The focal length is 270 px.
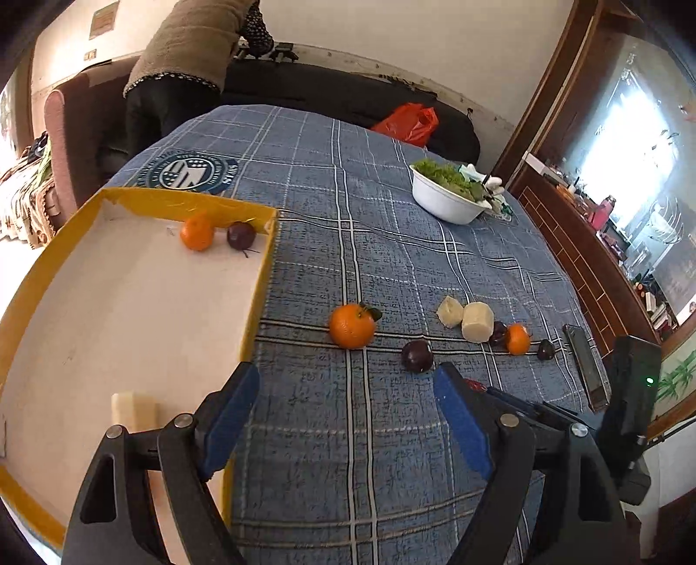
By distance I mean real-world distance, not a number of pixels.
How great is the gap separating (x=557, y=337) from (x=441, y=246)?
0.230 metres

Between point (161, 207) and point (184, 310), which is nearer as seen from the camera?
point (184, 310)

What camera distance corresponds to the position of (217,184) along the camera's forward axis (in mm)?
315

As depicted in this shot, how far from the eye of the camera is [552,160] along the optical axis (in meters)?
1.056

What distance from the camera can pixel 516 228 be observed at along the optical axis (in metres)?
0.512

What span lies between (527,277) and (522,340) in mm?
175

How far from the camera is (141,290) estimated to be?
0.186 meters

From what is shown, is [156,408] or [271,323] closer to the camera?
[156,408]

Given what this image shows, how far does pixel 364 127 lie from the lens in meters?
1.256

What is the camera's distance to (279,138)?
0.459 meters

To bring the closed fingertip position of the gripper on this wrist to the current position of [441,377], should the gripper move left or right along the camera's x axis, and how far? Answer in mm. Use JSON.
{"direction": "right", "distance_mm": 39}

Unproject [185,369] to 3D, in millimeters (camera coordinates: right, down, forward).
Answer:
(-117, 56, 163)

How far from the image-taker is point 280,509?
126 mm

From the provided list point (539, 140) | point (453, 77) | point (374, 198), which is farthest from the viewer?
point (453, 77)

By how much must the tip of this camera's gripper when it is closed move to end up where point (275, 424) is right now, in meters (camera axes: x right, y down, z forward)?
(-0.049, 0.057, 0.034)

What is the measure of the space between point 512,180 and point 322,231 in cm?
158.8

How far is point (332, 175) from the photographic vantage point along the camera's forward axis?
15.62 inches

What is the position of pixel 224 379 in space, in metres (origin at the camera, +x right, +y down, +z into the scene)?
(-0.087, 0.062, 0.170)

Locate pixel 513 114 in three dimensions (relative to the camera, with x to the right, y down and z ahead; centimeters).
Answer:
(119.2, -127.4, 131.9)

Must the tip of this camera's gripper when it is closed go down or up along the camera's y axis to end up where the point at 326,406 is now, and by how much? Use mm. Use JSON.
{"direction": "down", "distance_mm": 49}

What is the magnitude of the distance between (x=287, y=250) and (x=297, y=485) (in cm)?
21.7

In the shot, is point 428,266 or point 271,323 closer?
point 271,323

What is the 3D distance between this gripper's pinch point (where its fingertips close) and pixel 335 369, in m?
0.080

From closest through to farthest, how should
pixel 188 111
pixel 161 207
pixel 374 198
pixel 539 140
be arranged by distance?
1. pixel 161 207
2. pixel 374 198
3. pixel 188 111
4. pixel 539 140

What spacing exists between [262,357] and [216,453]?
0.439 ft

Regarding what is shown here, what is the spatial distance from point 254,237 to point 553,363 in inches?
16.37

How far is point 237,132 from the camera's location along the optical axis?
43.7 centimetres
